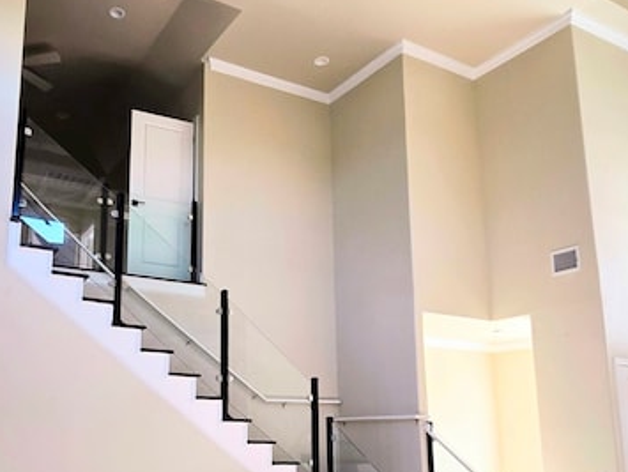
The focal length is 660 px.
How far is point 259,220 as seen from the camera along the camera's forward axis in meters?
7.35

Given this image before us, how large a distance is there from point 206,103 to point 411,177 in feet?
7.76

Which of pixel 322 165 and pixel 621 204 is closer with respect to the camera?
pixel 621 204

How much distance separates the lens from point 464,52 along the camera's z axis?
7534mm

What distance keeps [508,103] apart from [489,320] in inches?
91.5

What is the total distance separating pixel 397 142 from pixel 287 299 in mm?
2051

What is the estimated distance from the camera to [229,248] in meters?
7.05

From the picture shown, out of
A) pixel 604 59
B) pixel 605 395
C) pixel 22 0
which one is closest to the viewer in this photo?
pixel 22 0

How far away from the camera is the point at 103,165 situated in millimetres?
7614

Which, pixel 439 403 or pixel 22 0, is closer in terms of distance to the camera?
pixel 22 0

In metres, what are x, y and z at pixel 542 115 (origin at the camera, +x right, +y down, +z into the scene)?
(2.24, -1.20, 7.08)

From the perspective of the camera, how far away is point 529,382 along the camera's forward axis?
322 inches

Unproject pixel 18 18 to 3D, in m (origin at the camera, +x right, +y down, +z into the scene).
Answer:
(-2.32, -1.72, 4.96)

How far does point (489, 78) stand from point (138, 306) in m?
4.78

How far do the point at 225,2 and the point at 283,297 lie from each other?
10.3 feet

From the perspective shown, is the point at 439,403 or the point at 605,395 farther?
the point at 439,403

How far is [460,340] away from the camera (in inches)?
321

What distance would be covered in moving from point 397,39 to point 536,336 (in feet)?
10.9

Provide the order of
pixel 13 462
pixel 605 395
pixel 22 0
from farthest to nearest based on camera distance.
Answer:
pixel 605 395, pixel 22 0, pixel 13 462

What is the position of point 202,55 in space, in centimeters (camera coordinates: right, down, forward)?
(-126, -202, 734)

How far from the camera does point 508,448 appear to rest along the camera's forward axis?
8.26 m

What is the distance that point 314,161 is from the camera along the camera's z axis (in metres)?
7.98

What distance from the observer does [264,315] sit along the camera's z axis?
280 inches
